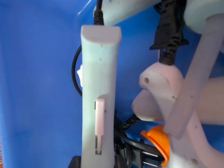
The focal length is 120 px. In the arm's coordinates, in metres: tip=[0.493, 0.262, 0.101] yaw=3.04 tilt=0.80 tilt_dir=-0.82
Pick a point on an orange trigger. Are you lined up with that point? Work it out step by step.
Orange trigger: pixel (162, 138)
Where the gripper would land if lowered straight down: (100, 163)
Gap right in the picture ≈ 0.033 m
Gap up in the picture ≈ 0.011 m
Picture right, in the arm's axes = (cos(yaw), sin(yaw)) = (cos(3.04), sin(3.04)) = (-0.995, 0.101)
Picture up, in the arm's axes = (-sin(yaw), cos(yaw)) = (-0.101, -0.995)
Move = gap right · picture right + gap up · picture up = 0.033 · (-0.995, 0.101) + 0.011 · (-0.101, -0.995) = (-0.034, -0.008) m
New position = tip + move = (0.493, 0.262) + (-0.034, -0.008) = (0.459, 0.254) m
Distance to move = √((-0.034)² + (-0.008)²) = 0.035 m
Lined up (within 0.02 m)? 0.035 ≥ 0.02, so no
